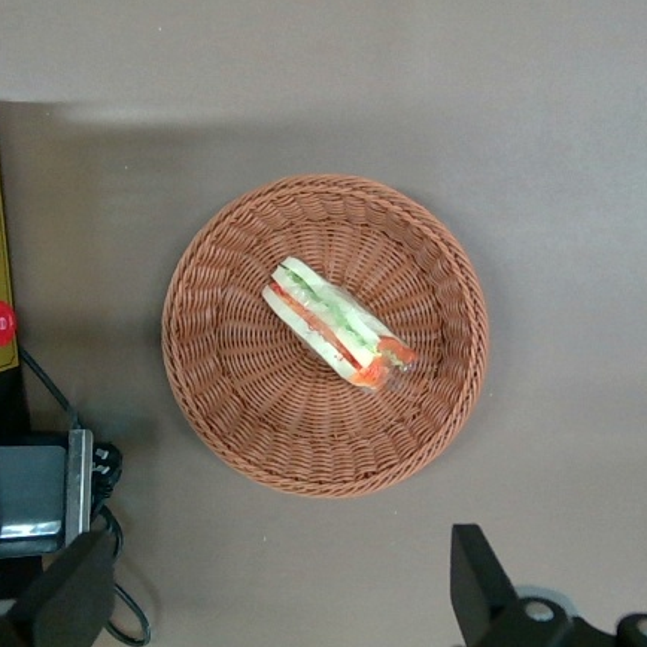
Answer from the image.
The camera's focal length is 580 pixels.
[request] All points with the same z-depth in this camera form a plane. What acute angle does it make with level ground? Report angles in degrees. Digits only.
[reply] 10
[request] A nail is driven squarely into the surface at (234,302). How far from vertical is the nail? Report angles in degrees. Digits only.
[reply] 10
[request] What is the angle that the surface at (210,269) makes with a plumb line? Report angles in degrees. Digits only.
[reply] 34
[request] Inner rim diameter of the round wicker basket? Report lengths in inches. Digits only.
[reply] 10.7
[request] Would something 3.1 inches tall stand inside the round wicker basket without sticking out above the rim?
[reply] no
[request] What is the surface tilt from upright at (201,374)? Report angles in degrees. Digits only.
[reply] 33
